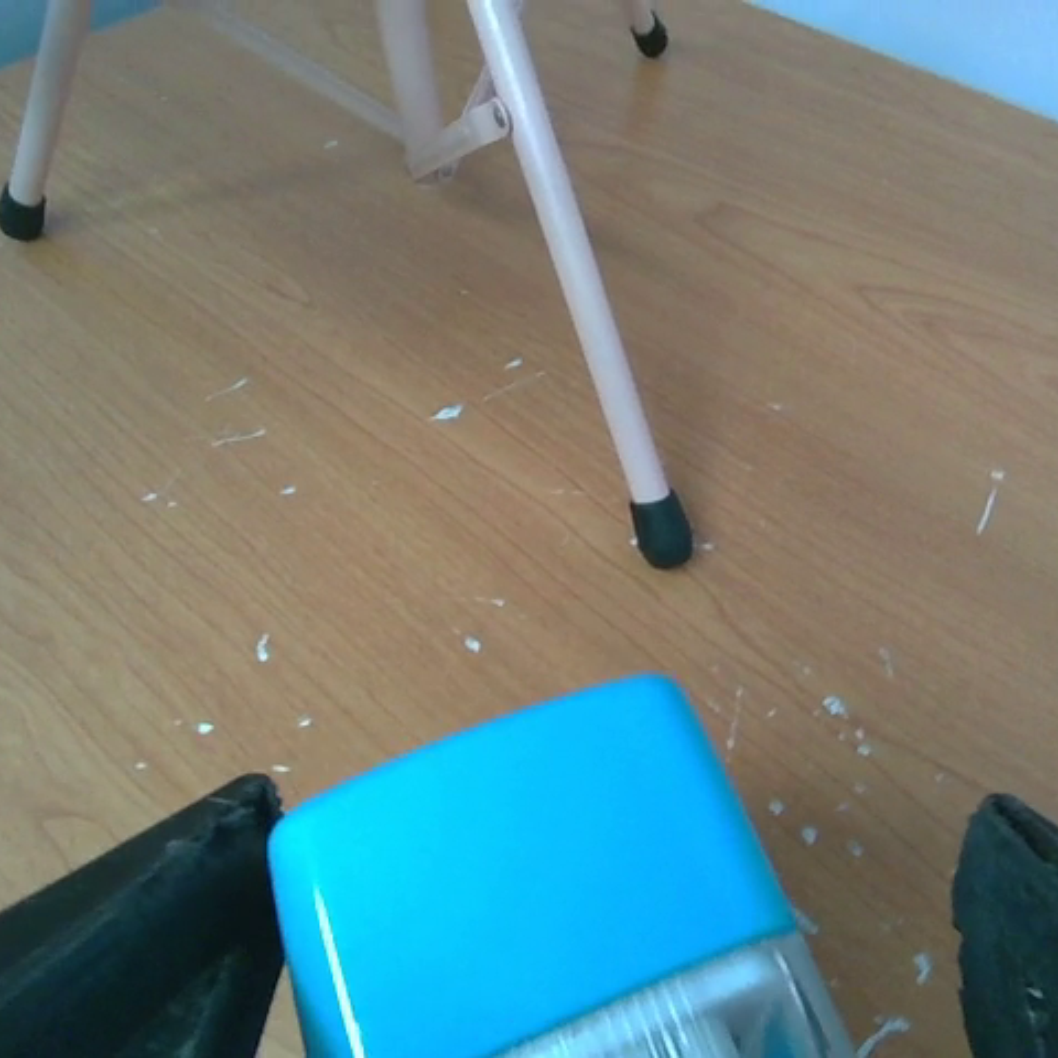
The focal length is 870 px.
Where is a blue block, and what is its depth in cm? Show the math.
Position in the image: (558, 858)
Endpoints: (292, 969), (732, 789)
Size in the image = sqrt((732 - 292)^2 + (969 - 789)^2) = 475 px
True size: about 3.9 cm
Distance from the camera = focal length * true size / size in the image = 870 * 3.9 / 475 = 7.1 cm
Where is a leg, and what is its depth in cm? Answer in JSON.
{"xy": [38, 131], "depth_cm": 38.2}
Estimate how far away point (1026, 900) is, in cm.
8.3
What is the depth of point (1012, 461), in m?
0.34
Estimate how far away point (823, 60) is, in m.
0.52
